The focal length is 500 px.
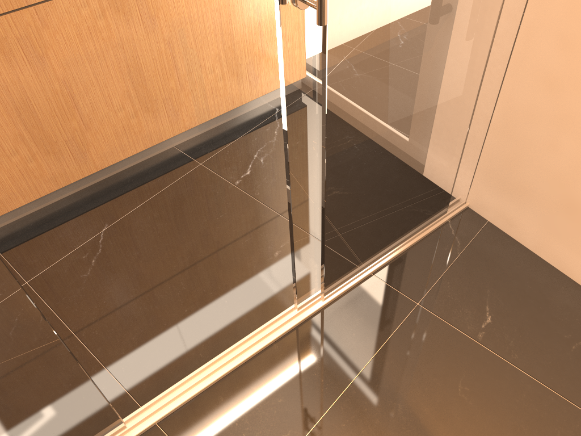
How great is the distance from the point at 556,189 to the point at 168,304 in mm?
1601

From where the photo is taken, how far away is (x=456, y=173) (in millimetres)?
2104

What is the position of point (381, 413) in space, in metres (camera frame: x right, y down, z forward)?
(0.31, 0.68, 1.74)

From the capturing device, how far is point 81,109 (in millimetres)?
2259

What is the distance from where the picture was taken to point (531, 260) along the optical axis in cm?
215

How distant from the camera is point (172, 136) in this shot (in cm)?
266

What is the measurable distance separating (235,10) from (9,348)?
1.87 metres

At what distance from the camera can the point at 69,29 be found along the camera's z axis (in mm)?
2030

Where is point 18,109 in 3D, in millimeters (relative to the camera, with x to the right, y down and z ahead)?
(-1129, -451, 2088)

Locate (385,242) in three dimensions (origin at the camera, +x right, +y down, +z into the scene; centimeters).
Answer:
(39, 10, 207)

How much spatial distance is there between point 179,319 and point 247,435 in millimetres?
547

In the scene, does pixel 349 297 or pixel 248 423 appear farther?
pixel 349 297

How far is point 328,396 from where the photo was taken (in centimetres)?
179

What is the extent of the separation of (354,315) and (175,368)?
719 millimetres

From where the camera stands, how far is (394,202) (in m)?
1.91

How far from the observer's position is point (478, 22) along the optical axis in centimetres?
155

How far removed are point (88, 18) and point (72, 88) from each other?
31 centimetres

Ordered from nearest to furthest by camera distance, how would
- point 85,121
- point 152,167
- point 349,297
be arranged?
1. point 349,297
2. point 85,121
3. point 152,167

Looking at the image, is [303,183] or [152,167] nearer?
[303,183]

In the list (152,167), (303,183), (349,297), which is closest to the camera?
(303,183)

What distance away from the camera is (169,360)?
6.26ft

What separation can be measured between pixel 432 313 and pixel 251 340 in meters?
0.72

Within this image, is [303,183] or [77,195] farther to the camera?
[77,195]
